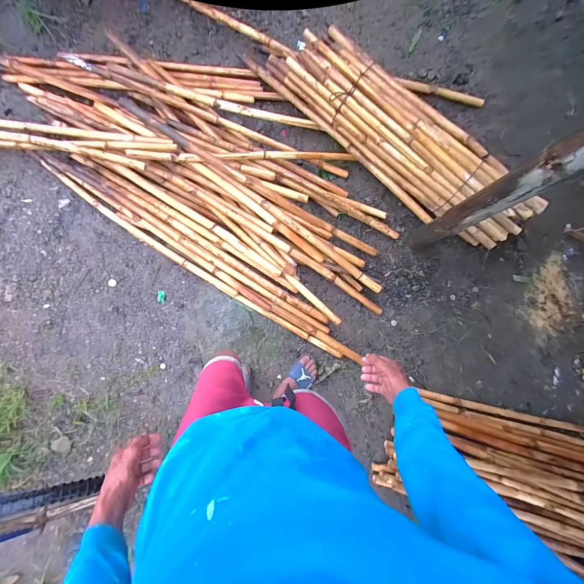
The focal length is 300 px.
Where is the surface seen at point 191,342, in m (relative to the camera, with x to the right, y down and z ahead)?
(-0.440, 0.221, 1.288)

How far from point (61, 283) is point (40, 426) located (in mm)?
585

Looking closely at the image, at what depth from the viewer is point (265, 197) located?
1.203 meters

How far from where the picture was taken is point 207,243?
124.7 centimetres

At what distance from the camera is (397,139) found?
45.79 inches

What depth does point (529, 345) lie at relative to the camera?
1.369 meters

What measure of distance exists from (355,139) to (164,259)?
3.146ft

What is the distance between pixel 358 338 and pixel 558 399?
972 millimetres

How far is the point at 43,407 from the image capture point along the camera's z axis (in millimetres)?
1213

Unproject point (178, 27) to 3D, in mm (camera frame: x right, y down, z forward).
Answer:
(-534, -1241, 1384)

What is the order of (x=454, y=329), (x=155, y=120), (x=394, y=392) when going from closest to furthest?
(x=394, y=392) → (x=155, y=120) → (x=454, y=329)

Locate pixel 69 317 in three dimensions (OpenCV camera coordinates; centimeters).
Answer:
(-94.4, 10.9, 125.1)

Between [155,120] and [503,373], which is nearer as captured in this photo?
[155,120]

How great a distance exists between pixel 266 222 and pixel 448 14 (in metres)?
1.450

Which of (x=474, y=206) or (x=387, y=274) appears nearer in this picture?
(x=474, y=206)

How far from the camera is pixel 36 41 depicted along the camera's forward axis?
130.1 centimetres

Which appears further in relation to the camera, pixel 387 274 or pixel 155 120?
pixel 387 274

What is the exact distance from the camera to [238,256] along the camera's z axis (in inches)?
49.42

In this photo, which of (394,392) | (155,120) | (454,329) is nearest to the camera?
(394,392)

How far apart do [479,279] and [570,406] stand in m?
0.732

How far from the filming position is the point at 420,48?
1.474 m

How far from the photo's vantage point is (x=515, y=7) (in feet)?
5.024

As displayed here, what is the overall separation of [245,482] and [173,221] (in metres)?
1.159
